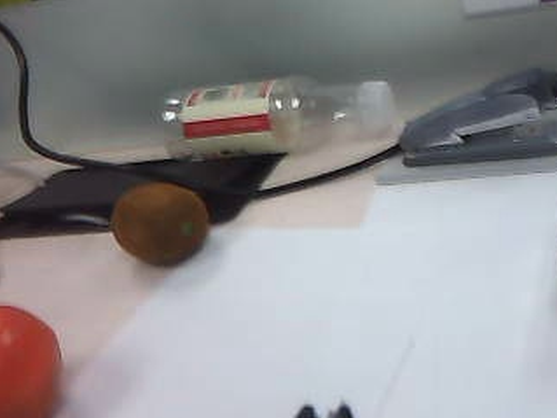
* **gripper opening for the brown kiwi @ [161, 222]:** 7 centimeters.
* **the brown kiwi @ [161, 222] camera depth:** 56 centimeters.
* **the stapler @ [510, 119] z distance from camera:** 57 centimeters.
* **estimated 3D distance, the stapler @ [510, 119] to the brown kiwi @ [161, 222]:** 26 centimeters.
